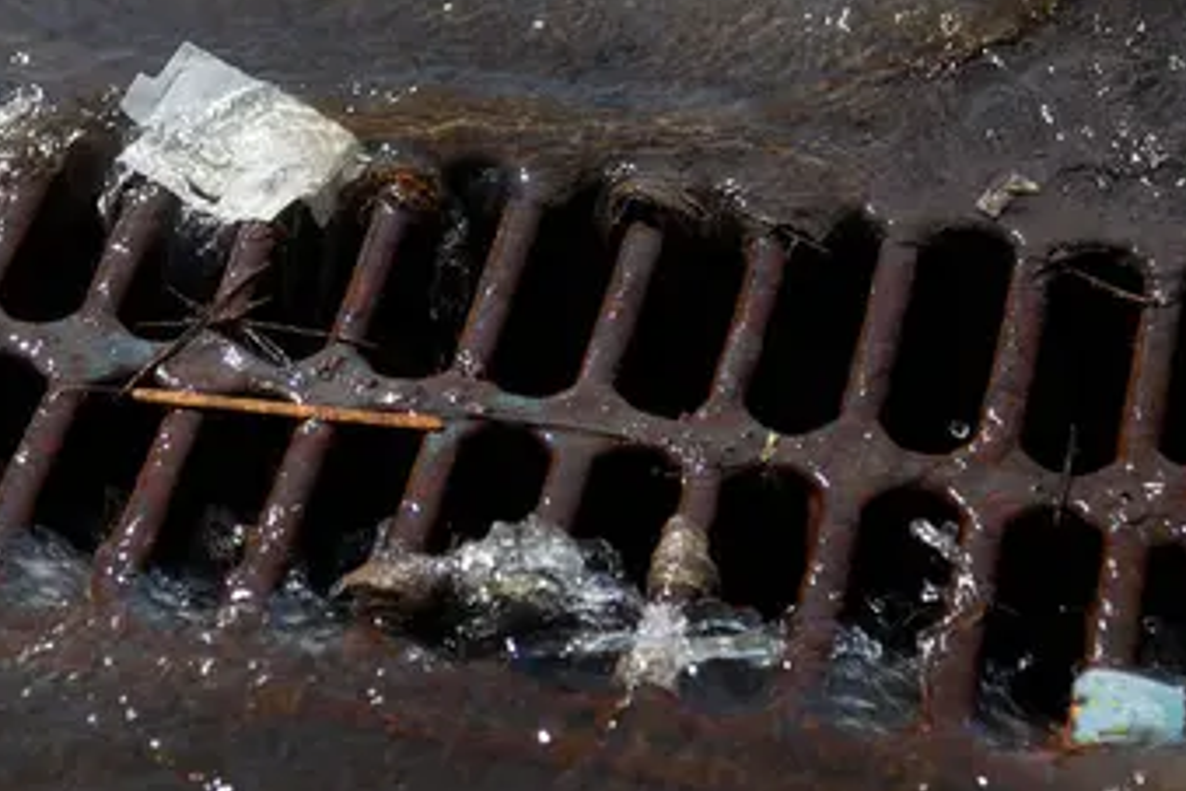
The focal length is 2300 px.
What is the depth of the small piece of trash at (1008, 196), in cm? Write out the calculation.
Edge pixels: (977, 211), (1031, 178)
Physical size ~ 6.7 cm
Size in pixels = sqrt((1031 - 977)**2 + (211 - 178)**2) = 63 px
Distance = focal length * physical size / size in pixels = 2300 * 6.7 / 63 = 244.6 cm
